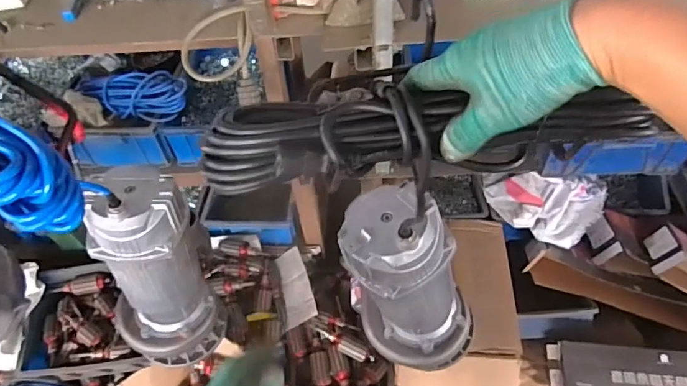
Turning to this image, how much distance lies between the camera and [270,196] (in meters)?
1.654

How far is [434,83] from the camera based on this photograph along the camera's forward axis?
14.34 inches

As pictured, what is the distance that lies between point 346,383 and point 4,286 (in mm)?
895

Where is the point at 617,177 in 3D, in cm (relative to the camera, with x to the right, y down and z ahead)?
(98.6, -5.6, 173.6)

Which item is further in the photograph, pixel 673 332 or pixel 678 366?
pixel 673 332

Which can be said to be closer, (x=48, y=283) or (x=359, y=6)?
(x=359, y=6)

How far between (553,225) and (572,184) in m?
0.130

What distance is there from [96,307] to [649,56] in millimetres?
1506

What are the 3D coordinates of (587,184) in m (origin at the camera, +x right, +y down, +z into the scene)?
(0.699, -0.023, 1.380)

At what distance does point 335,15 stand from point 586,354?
107.6 cm

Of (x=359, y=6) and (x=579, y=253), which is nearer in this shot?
(x=359, y=6)

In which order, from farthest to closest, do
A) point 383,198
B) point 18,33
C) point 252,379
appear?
point 18,33 → point 383,198 → point 252,379

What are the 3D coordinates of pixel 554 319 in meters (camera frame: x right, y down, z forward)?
(0.629, 0.378, 1.428)

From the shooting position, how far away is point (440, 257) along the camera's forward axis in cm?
59.0

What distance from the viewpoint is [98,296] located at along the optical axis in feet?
4.621

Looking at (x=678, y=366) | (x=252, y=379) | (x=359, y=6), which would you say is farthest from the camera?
(x=678, y=366)

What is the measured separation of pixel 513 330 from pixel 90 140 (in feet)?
4.040

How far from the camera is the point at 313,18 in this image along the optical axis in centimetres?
99.3

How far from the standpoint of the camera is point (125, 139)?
126.1 centimetres

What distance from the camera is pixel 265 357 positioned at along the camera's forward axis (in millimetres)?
494

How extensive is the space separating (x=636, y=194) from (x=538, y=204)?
2.074 feet

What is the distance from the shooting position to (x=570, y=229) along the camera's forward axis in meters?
1.436

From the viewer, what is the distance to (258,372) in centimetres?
48.0
